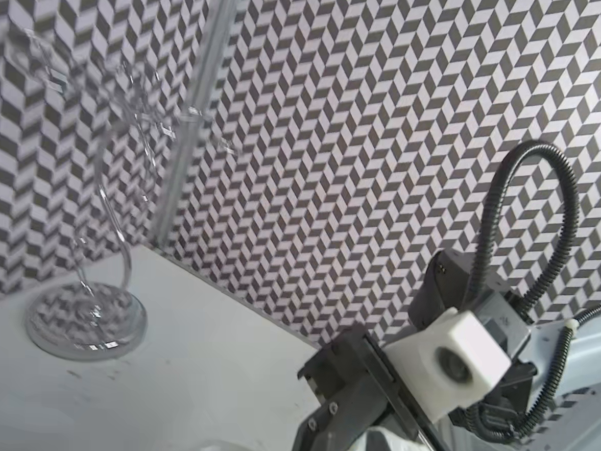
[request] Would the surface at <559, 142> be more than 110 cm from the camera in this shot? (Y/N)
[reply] N
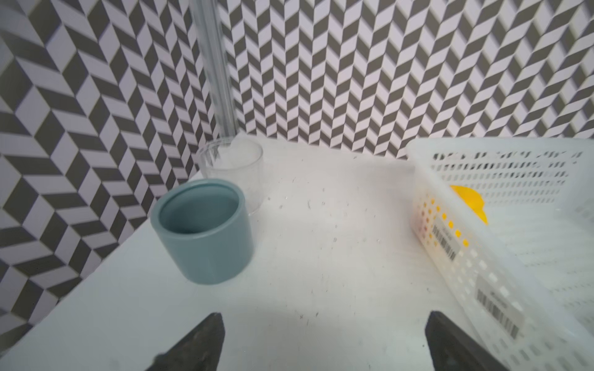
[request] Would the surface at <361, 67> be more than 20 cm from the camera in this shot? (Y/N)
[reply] Y
